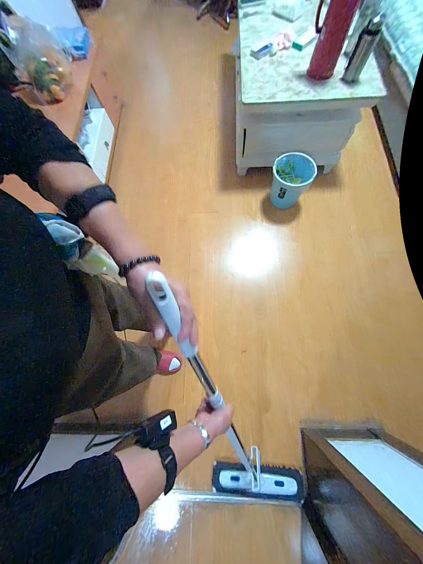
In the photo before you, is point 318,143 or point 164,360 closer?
point 164,360

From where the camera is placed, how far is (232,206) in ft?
4.520

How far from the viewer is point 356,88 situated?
0.986m

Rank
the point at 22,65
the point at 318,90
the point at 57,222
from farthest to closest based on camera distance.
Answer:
the point at 22,65
the point at 318,90
the point at 57,222

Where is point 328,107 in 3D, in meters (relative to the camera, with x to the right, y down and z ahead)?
(0.610, -0.909, 1.046)

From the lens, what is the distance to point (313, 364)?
3.494 feet

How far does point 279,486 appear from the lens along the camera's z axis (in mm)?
886

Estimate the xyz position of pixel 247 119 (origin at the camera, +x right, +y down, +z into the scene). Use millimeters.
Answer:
(204, -908, 1124)

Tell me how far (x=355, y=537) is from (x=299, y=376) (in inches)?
21.24

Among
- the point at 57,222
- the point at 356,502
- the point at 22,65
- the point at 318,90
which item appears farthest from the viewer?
the point at 22,65

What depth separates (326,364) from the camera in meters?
1.055

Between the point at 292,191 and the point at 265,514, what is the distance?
178.8cm

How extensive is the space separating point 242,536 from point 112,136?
2.600 m

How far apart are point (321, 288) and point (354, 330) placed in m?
0.283

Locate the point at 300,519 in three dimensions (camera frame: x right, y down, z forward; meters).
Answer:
(0.451, 1.206, 1.018)

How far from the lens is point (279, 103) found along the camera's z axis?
1.023m

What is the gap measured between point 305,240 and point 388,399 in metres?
0.917

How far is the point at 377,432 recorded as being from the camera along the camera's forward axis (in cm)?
88.6

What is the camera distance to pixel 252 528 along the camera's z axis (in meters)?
1.046

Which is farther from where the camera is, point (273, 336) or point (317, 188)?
point (317, 188)

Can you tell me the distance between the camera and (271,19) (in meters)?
1.123

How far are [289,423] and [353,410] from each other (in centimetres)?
30.6

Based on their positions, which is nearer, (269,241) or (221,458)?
(221,458)
